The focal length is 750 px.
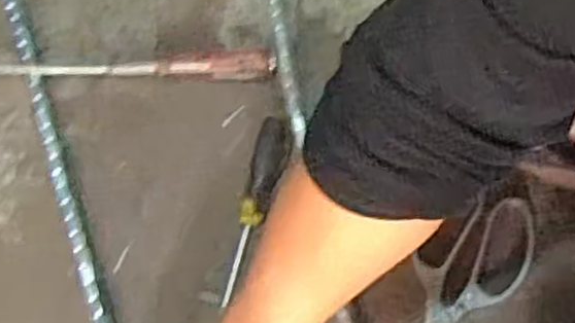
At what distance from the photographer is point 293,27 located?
69.0 cm

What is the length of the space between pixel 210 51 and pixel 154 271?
203 millimetres

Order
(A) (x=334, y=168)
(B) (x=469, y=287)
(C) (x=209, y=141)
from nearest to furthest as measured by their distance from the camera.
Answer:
(A) (x=334, y=168) → (B) (x=469, y=287) → (C) (x=209, y=141)

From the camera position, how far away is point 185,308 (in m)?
0.608

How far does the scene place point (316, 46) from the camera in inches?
26.63

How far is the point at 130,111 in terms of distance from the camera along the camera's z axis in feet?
2.221

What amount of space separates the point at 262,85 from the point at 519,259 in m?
0.264

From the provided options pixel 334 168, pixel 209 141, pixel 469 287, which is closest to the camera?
pixel 334 168

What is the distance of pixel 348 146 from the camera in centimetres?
33.4

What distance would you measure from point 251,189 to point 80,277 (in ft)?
0.511

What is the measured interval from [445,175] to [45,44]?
48.3cm

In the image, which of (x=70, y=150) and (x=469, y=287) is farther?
(x=70, y=150)

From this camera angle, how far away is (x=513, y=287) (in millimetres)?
593

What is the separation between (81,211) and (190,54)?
0.169 m

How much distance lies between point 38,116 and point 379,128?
439 millimetres

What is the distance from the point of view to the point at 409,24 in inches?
12.19

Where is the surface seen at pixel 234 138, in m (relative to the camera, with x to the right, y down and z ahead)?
(-0.046, -0.020, 0.649)

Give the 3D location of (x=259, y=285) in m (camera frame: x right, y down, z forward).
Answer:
(-0.017, 0.075, 0.453)

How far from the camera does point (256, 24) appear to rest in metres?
0.692

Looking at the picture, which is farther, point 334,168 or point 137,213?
point 137,213

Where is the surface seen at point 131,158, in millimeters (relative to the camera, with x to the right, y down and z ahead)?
(-137, -2, 663)

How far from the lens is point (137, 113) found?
676 millimetres
